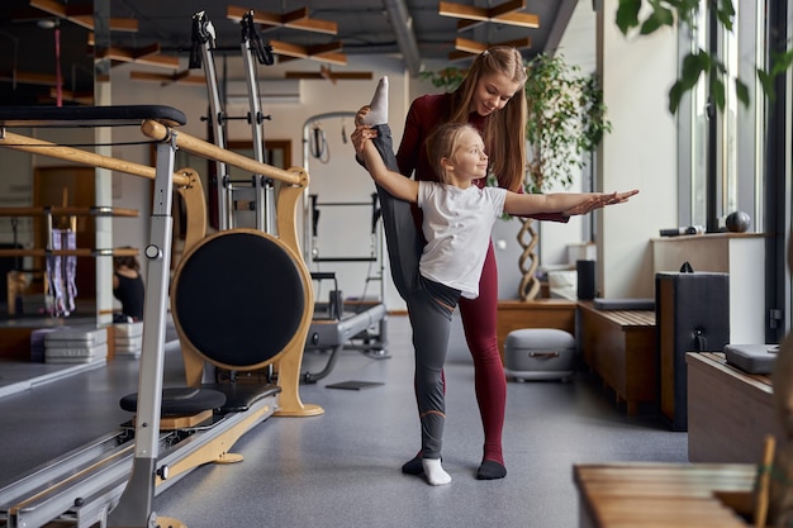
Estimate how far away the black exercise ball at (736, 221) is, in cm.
364.5
